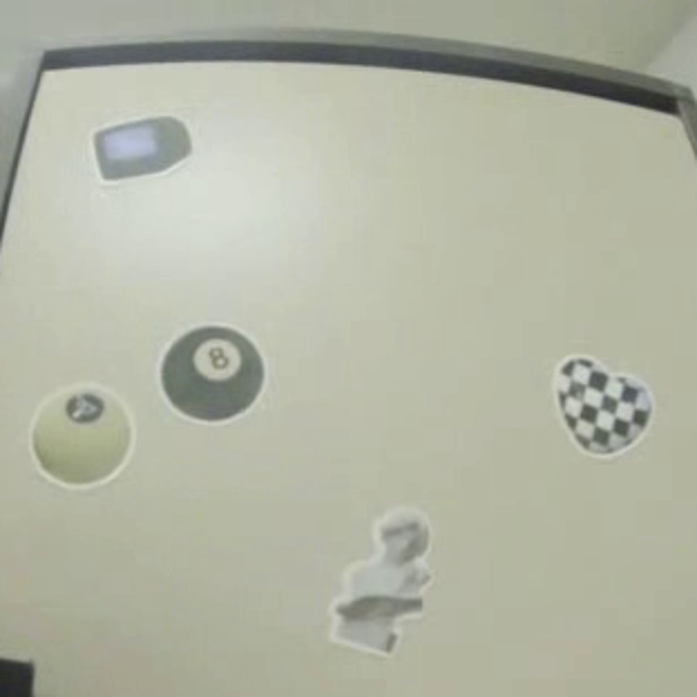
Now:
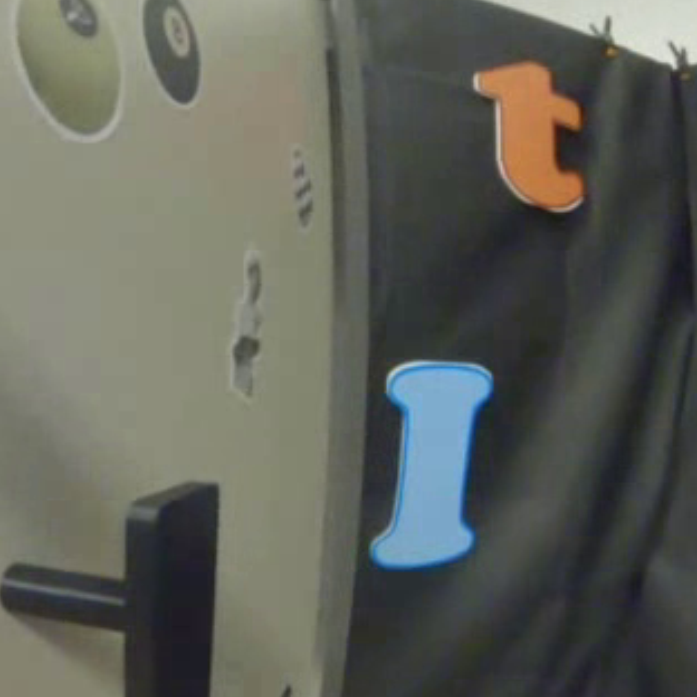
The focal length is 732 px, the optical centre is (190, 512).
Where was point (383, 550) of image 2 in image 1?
out of view
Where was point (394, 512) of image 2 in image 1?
out of view
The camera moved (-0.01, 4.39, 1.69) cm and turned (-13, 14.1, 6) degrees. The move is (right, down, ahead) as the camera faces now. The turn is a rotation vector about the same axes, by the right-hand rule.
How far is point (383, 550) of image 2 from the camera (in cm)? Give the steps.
Same point in image 1: out of view, so can't triangulate
Depth ≈ 94.5 cm
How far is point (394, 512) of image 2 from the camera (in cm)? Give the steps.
Same point in image 1: out of view, so can't triangulate
Depth ≈ 93.1 cm
